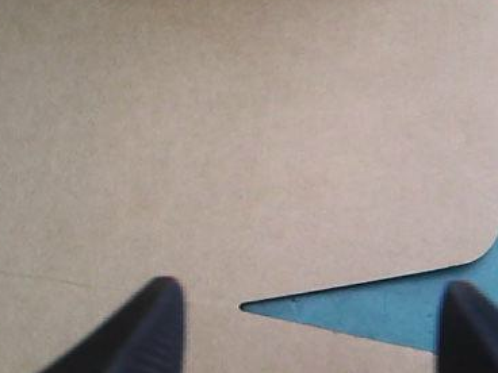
**Question:** Determine whether the lid @ (141, 102) is within 26 cm of the end-effector fingertips. Write 1 for yes and 0 for no.
**Answer:** 1

**Question:** Determine whether the notch @ (345, 311) is within 20 cm of the end-effector fingertips. Write 1 for yes and 0 for no.
**Answer:** 1

